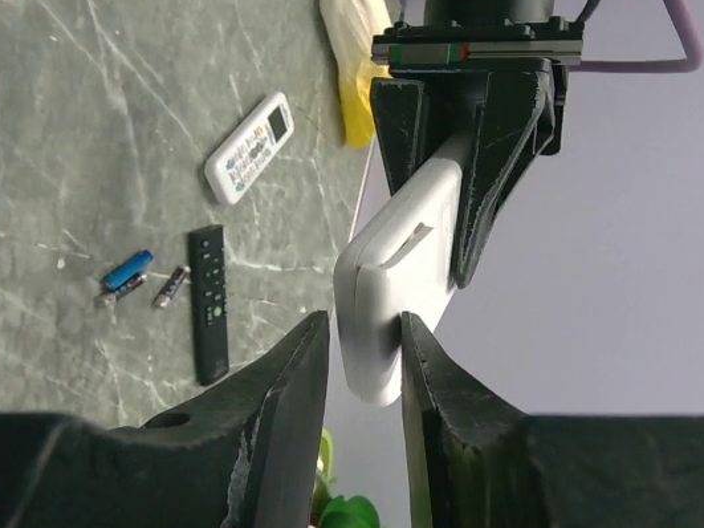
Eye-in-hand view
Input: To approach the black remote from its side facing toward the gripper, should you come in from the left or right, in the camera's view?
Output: right
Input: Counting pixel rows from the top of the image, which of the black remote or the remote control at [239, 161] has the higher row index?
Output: the black remote
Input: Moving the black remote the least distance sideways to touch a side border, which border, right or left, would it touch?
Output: left
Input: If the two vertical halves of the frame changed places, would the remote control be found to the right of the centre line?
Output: yes
